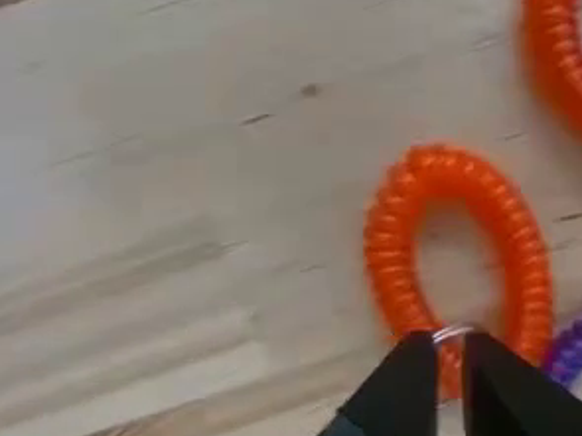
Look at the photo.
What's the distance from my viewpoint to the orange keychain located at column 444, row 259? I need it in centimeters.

13.1 centimeters.

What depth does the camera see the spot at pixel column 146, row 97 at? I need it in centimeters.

12.3 centimeters.

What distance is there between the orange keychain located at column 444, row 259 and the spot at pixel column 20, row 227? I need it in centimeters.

8.4 centimeters.

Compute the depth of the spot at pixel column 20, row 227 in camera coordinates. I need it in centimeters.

13.3 centimeters.

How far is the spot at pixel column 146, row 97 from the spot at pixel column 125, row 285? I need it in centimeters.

3.8 centimeters.

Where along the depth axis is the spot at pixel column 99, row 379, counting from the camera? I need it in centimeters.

14.4 centimeters.

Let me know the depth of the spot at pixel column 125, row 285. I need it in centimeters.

13.6 centimeters.

